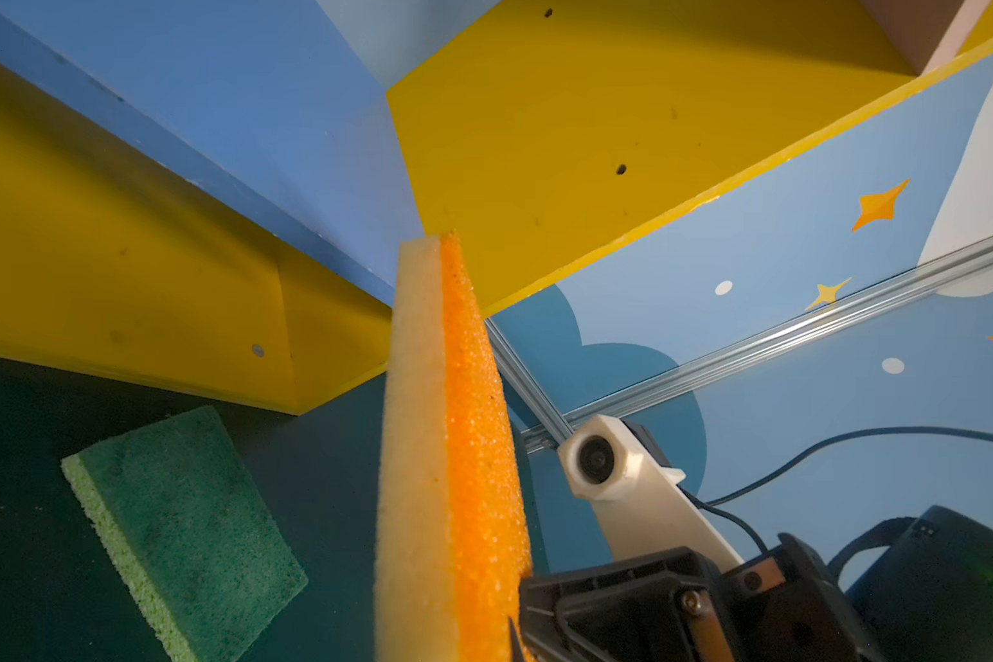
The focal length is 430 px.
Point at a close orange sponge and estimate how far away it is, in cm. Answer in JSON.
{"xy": [447, 632], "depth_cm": 6.3}
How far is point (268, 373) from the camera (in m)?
0.305
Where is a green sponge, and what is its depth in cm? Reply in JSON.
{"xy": [211, 572], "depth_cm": 21.4}
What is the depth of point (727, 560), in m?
0.167
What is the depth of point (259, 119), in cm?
17.0
